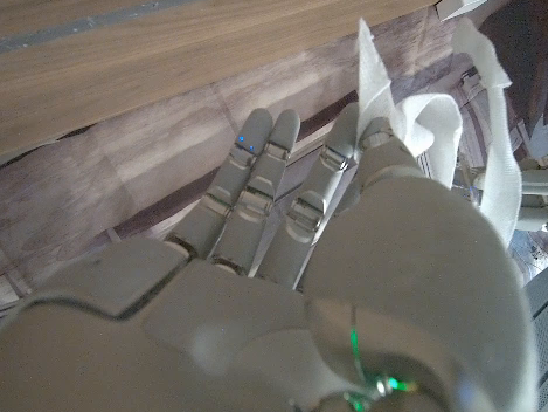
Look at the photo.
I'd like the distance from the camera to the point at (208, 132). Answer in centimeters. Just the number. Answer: 54.9
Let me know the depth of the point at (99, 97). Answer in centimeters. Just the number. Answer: 41.1
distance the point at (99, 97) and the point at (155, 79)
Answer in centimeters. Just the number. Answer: 8.5
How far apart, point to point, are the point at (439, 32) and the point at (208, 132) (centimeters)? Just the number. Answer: 69.7
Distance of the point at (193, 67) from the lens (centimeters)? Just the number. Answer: 44.7
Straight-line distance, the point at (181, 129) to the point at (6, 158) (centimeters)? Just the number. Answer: 28.5
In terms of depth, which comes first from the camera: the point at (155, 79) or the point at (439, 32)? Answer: point at (155, 79)
